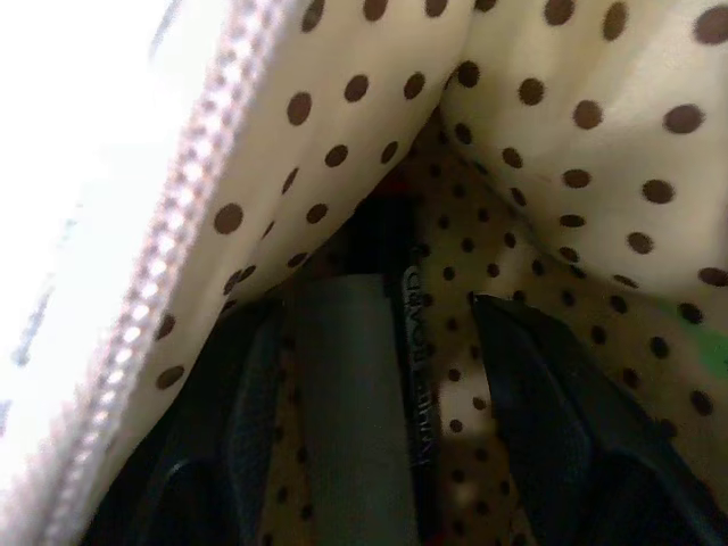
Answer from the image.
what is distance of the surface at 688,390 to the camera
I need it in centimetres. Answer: 8.1
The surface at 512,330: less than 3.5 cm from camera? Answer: no
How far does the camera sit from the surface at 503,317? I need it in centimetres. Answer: 8.7
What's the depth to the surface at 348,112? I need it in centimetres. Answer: 6.8
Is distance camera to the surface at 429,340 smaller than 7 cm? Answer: no
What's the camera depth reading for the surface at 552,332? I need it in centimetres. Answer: 8.0
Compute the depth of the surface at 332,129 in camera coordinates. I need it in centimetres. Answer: 6.8
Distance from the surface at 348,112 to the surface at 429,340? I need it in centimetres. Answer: 7.1
